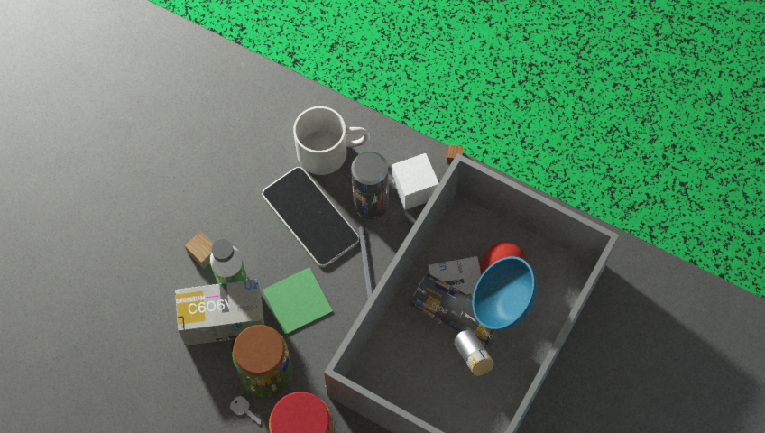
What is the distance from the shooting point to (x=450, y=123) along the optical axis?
9.802 ft

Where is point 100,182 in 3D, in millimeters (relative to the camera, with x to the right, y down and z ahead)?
(-436, -52, 1964)

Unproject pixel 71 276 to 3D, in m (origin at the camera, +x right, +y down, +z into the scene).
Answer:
(-0.466, 0.090, 1.904)

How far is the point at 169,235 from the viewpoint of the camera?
1929 mm

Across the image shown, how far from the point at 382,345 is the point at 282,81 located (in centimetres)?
47.0

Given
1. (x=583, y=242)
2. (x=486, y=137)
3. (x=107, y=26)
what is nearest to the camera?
(x=583, y=242)

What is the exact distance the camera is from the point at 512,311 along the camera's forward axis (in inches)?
70.10

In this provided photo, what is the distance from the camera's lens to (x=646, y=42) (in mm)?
3071

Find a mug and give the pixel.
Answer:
(324, 140)

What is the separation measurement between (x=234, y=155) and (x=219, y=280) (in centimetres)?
23.3

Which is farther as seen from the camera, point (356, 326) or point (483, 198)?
point (483, 198)

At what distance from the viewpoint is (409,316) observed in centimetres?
187.4

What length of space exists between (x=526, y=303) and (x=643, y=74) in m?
1.414

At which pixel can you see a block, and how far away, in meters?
(414, 180), 1.903 meters

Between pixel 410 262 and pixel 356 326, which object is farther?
pixel 410 262

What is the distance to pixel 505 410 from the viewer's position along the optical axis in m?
1.817

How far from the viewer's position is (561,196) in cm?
291.3

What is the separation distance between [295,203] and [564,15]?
1379 mm

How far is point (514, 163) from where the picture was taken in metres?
2.945
